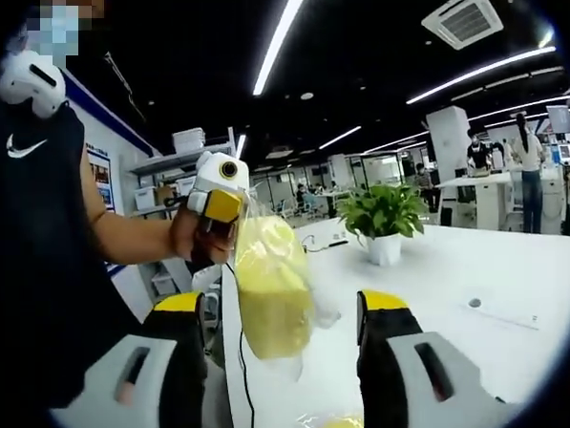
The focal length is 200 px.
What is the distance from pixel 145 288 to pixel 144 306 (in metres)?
0.239

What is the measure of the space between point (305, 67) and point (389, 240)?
2701 millimetres

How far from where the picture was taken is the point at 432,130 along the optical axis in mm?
4069

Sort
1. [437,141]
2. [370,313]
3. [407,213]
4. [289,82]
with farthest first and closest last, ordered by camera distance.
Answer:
1. [437,141]
2. [289,82]
3. [407,213]
4. [370,313]

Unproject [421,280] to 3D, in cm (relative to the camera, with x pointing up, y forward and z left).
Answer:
(-22.3, 52.3, -44.7)

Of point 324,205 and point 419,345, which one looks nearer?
point 419,345

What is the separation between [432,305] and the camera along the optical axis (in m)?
0.390

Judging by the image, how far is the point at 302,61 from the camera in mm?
2135

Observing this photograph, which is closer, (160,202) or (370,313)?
(370,313)

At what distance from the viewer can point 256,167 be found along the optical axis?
568.4cm

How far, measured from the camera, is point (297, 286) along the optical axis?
76 mm

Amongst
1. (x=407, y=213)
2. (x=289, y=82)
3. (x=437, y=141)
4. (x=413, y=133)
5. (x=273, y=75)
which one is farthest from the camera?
(x=413, y=133)

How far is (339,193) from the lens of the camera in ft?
18.045

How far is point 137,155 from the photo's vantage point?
235.8cm

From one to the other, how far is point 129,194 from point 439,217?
195.27 inches

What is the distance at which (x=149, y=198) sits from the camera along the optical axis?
6.308 feet

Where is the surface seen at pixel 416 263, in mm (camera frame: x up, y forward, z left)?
(-194, 638, -506)

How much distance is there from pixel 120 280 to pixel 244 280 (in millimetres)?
2294

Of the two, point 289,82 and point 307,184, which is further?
point 307,184

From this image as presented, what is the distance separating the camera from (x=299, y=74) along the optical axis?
8.100 feet

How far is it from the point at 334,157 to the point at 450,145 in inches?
135.40

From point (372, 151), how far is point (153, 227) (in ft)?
19.630

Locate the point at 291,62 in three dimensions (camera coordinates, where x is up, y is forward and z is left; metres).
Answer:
(2.021, 2.137, -0.100)
